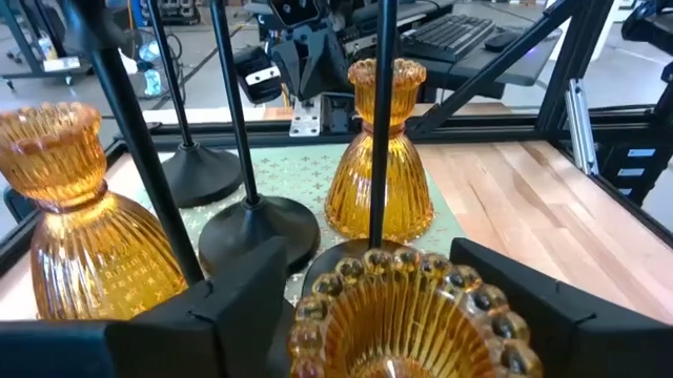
To tap the black stem at (232, 96) on the edge farthest from the gripper, which edge should the gripper aim for, left or right as seen by the camera? Answer: left
Relative to the black stem at (232, 96), is steering to the left a move away from or toward it? Answer: toward
